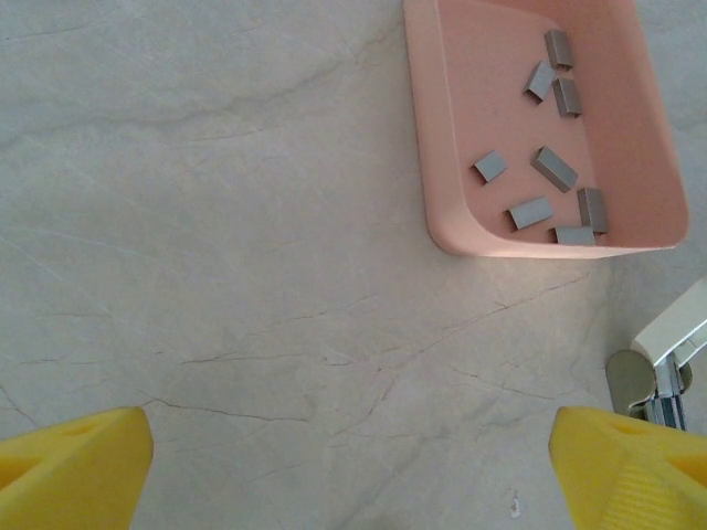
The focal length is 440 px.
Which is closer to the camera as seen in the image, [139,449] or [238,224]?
[139,449]

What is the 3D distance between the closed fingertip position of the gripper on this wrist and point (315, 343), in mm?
95

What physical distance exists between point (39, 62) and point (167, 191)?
0.076 meters

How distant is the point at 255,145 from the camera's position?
0.660ft

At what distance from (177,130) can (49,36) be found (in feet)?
0.216

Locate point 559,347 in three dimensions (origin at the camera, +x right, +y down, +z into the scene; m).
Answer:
(0.110, 0.042, 0.224)

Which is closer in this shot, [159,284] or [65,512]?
[65,512]

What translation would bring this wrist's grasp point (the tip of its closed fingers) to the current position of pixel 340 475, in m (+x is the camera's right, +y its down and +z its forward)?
(-0.003, 0.050, 0.083)

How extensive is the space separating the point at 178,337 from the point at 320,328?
0.191 feet

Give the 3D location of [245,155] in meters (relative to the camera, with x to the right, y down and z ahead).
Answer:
(-0.046, -0.051, 0.198)

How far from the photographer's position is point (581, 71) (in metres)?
0.271

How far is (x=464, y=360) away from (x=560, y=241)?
8.7cm

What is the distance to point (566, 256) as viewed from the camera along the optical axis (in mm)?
228

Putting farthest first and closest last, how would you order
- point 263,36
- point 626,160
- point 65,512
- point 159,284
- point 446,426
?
point 626,160, point 263,36, point 446,426, point 159,284, point 65,512

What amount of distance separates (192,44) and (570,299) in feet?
0.762

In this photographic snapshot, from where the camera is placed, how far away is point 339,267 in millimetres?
199

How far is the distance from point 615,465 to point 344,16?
0.241 m

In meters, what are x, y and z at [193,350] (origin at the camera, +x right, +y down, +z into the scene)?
(-0.061, 0.033, 0.171)

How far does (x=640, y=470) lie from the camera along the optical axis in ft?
0.219

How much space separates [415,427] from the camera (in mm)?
190

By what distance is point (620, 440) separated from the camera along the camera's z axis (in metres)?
0.073

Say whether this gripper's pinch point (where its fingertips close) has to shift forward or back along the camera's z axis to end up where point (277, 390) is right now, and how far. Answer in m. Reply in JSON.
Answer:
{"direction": "forward", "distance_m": 0.084}

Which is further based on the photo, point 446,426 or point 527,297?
point 527,297

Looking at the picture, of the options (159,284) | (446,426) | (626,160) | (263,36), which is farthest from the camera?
(626,160)

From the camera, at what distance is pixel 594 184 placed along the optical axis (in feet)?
0.847

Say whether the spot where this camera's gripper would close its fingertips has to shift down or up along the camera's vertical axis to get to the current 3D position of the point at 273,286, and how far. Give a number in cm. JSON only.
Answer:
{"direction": "up", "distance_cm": 2.7}

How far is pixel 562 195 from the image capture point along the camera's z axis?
248 mm
